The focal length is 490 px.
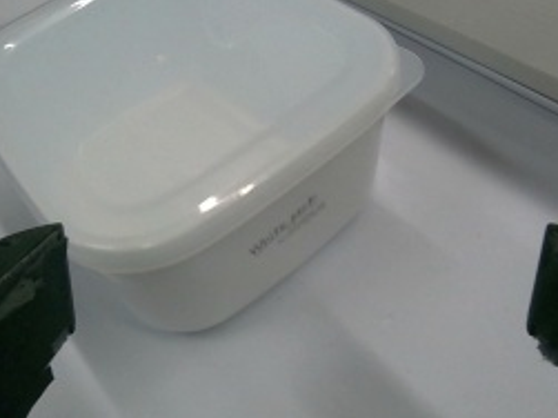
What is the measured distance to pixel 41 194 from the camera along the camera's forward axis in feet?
0.41

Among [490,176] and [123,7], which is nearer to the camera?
[123,7]

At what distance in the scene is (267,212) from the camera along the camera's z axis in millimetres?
139

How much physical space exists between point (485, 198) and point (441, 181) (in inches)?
0.69

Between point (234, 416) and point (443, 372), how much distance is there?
2.61 inches

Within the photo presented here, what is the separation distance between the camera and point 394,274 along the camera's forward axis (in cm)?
17.2

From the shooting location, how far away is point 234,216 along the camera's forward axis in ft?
0.40

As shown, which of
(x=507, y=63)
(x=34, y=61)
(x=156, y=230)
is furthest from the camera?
(x=507, y=63)

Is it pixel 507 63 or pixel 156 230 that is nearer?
pixel 156 230

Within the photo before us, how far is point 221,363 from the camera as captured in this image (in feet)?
0.52

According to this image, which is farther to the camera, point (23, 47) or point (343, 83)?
point (23, 47)

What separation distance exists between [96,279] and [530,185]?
0.17m

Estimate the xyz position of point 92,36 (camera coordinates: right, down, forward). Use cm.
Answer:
(-6.5, -6.0, 16.5)

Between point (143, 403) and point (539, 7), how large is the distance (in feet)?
0.77

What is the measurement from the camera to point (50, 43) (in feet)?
0.53

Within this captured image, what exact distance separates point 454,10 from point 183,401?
0.20 m

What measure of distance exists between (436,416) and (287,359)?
0.156ft

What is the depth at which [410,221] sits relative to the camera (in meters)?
0.18

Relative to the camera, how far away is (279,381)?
15.4 cm

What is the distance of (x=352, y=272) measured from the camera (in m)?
0.17

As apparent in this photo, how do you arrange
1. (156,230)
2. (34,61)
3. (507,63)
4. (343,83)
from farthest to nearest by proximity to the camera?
1. (507,63)
2. (34,61)
3. (343,83)
4. (156,230)

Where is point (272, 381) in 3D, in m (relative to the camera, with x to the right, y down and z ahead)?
(-0.002, 0.055, 0.154)

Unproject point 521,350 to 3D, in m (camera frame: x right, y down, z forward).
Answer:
(0.075, 0.044, 0.153)
